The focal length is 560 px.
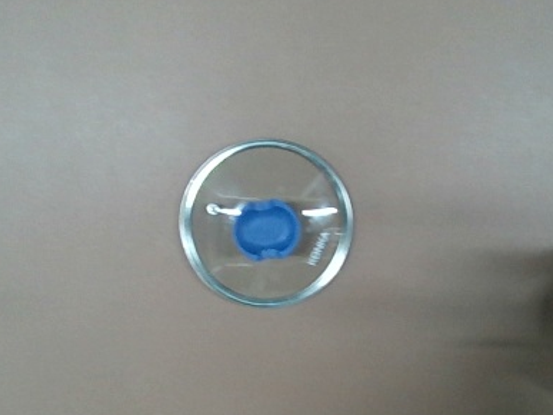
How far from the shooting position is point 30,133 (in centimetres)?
56.7

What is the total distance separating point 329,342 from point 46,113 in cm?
37.5

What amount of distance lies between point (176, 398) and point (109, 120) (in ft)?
0.99

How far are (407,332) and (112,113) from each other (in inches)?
15.00

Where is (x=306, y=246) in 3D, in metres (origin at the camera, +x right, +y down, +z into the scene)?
(0.031, 0.041, 0.575)

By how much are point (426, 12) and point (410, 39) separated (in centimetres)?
3.0

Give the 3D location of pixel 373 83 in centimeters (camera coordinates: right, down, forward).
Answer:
(9.7, -12.2, 56.3)

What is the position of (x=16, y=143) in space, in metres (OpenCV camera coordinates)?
(-0.265, -0.064, 0.568)

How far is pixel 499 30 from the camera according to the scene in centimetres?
55.9

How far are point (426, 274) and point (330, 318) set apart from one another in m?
0.11

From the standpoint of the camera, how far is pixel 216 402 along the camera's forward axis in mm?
588

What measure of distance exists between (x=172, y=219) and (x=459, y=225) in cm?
29.7

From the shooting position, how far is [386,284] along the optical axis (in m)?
0.58

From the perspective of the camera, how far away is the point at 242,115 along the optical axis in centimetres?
56.5

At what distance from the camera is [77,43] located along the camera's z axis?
0.56m

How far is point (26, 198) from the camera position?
1.876 feet

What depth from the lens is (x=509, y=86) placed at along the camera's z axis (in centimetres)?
56.3

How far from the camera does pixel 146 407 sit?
58.9 cm
